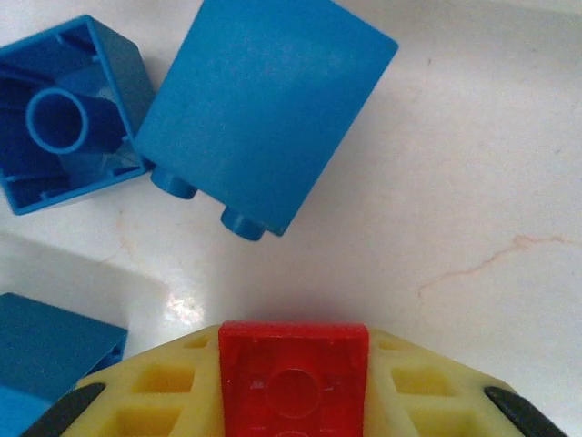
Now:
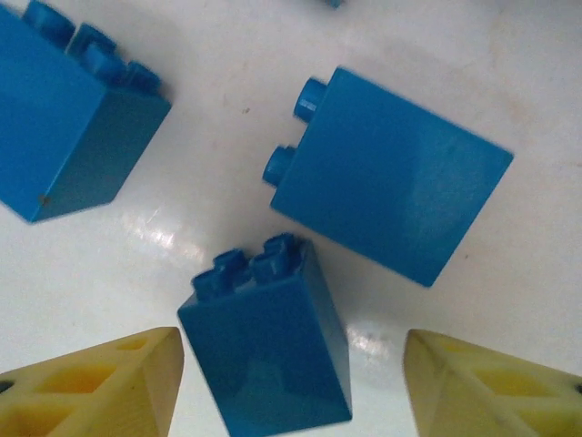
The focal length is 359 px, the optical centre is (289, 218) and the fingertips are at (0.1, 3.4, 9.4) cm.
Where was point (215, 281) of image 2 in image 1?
out of view
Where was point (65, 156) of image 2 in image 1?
out of view
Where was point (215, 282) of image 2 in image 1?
out of view
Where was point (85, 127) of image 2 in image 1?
out of view
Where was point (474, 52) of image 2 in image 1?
[110, 247]
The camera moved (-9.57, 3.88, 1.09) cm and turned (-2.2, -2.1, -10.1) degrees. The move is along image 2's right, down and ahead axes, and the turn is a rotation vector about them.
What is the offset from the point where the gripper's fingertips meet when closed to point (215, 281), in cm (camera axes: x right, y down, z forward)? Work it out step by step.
Same point in image 1: out of view, so can't triangulate
Estimated depth ≈ 8.6 cm
Right of the camera = (x - centre x) · depth / focal length = (215 - 289) · 8.6 / 359 = -1.8 cm
Down from the camera = (y - centre y) · depth / focal length = (281 - 218) · 8.6 / 359 = 1.5 cm
From the fingertips = (right, down, depth) - fingertips = (-1.8, 1.5, 8.6) - (0.1, 3.4, 9.4) = (-1.9, -1.9, -0.8) cm
Would the fingertips close on that exact spot? no
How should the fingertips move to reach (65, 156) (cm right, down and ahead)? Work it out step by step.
Same point in image 1: out of view, so can't triangulate
Estimated depth ≈ 7.9 cm
Right of the camera = (x - centre x) · depth / focal length = (65 - 289) · 7.9 / 359 = -4.9 cm
Down from the camera = (y - centre y) · depth / focal length = (156 - 218) · 7.9 / 359 = -1.4 cm
From the fingertips = (right, down, depth) - fingertips = (-4.9, -1.4, 7.9) - (0.1, 3.4, 9.4) = (-5.0, -4.8, -1.5) cm
Would the fingertips close on that exact spot? no
